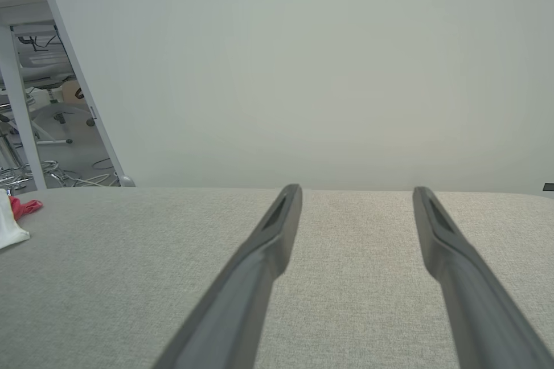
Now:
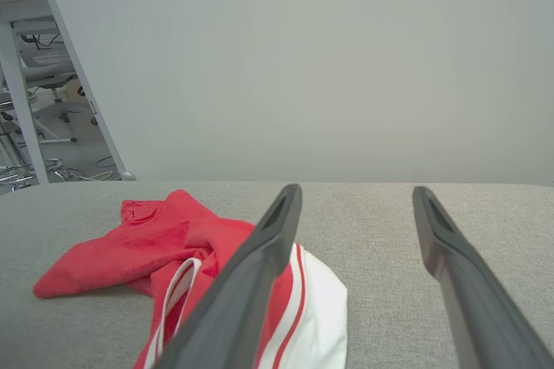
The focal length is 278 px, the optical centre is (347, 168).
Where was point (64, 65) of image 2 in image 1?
[60, 66]
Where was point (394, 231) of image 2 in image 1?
[388, 239]
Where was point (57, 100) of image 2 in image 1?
[53, 101]
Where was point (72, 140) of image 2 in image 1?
[68, 141]
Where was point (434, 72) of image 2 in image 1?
[428, 84]
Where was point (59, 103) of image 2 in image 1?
[54, 104]
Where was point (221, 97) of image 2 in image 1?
[220, 105]
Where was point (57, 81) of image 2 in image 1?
[53, 82]
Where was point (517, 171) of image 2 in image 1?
[507, 179]
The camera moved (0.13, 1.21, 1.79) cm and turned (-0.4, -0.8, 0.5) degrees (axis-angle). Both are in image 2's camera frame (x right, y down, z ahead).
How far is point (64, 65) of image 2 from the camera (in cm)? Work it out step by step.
Same point in image 1: (60, 66)
Lens distortion: too large to triangulate
Depth by eye ≈ 193.1 cm
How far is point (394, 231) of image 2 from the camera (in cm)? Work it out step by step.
Same point in image 1: (388, 239)
Lens distortion: small
With the camera's turn undone = (388, 239) rotated by (0.4, 0.8, -0.5) degrees = (393, 237)
Disparity in y = 237 - 231 = 6 px, too small to triangulate
Depth by eye ≈ 33.6 cm
